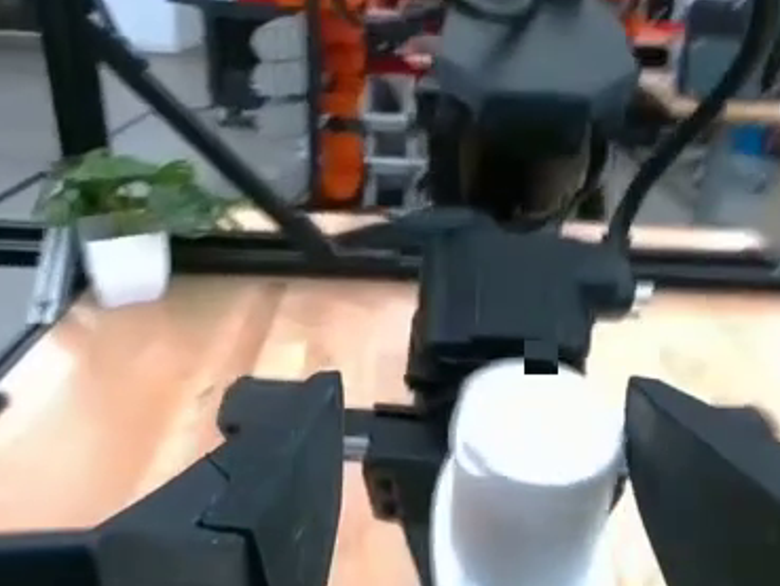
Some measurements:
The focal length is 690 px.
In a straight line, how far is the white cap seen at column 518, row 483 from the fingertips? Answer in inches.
0.5 inches
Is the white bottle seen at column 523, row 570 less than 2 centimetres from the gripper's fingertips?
no
